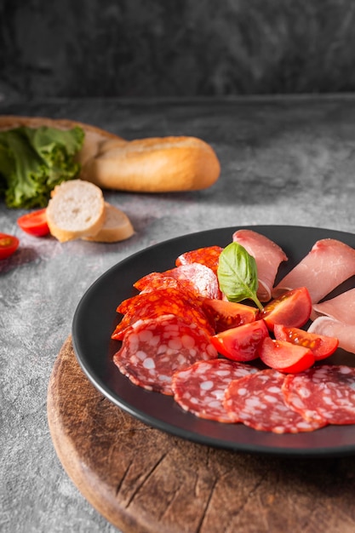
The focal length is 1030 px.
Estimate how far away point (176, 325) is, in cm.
76.1
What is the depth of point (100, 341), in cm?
77.8
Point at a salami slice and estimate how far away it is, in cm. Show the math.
Pixel: (265, 404)
Endpoints: (228, 386), (314, 429)
Size in the image = √((314 − 228)² + (429 − 386)²) = 96 px
Physical size ≈ 6.6 cm
Distance from the camera = focal length × physical size ÷ size in the image = 1030 × 6.6 ÷ 96 = 70.8 cm
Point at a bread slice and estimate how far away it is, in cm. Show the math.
Pixel: (75, 210)
Endpoints: (55, 237), (94, 185)
Size in the image = √((94 − 55)² + (237 − 185)²) = 65 px
Physical size ≈ 6.8 cm
Distance from the camera = focal length × physical size ÷ size in the image = 1030 × 6.8 ÷ 65 = 107.8 cm
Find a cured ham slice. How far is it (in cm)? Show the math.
Pixel: (262, 259)
Endpoints: (251, 230), (271, 296)
Size in the image = √((271 − 251)² + (296 − 230)²) = 69 px
Physical size ≈ 5.9 cm
Distance from the camera = focal length × physical size ÷ size in the image = 1030 × 5.9 ÷ 69 = 88.1 cm
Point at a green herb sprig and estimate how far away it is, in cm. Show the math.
Pixel: (238, 274)
Endpoints: (229, 244), (260, 310)
Size in the image = √((260 − 229)² + (310 − 244)²) = 73 px
Physical size ≈ 5.6 cm
Distance from the camera = focal length × physical size ÷ size in the image = 1030 × 5.6 ÷ 73 = 79.0 cm
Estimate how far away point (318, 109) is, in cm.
158.0
